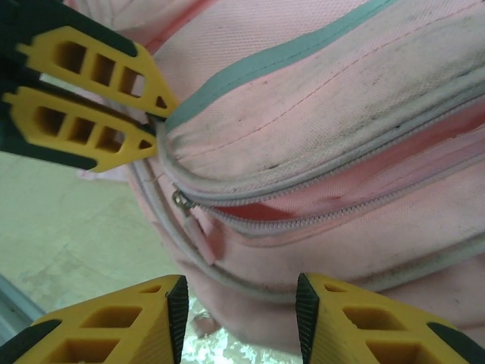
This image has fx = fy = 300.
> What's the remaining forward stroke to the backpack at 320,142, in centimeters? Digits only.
3.5
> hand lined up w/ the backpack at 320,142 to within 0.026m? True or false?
False
